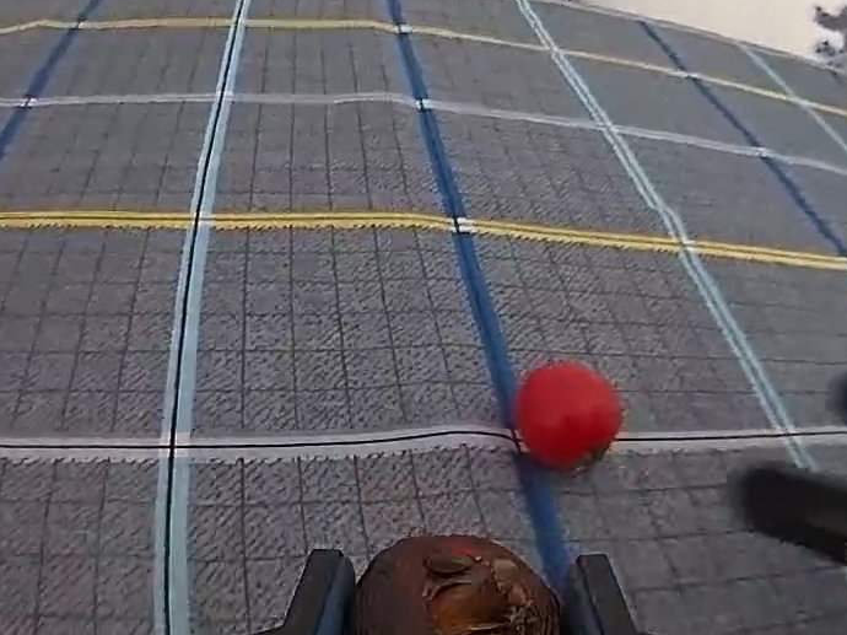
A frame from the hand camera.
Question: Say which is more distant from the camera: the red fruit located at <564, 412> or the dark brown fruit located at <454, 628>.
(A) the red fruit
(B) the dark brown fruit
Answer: A

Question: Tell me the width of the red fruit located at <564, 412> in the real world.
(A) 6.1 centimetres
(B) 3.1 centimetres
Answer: B

